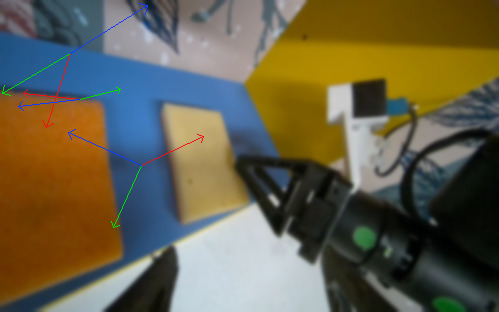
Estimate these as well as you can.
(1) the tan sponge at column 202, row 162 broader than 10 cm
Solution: no
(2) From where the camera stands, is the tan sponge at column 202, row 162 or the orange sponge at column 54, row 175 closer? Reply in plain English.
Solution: The orange sponge is closer.
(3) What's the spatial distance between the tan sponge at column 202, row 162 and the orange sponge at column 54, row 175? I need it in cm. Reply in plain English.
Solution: Approximately 10.2 cm.
